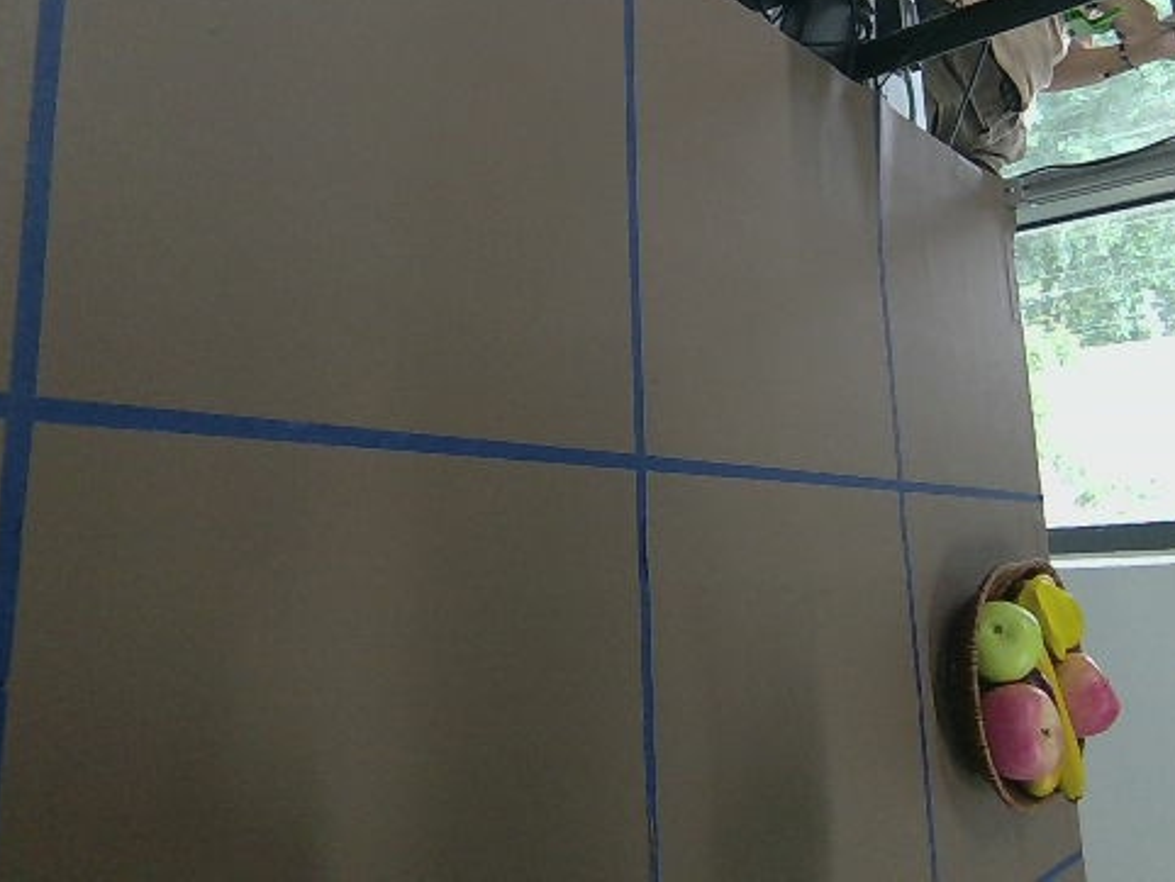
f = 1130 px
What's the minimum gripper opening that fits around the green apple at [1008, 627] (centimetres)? 6.4 centimetres
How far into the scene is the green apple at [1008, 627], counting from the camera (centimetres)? Depth: 108.9 centimetres.
